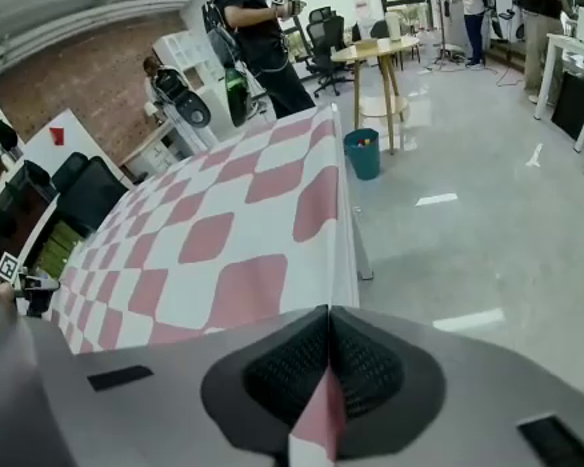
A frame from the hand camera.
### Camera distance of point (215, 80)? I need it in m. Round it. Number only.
3.6

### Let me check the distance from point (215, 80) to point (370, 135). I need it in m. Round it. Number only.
4.2

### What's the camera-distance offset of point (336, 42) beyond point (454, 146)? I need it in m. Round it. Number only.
0.9

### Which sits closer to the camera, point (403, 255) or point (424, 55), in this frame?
point (403, 255)

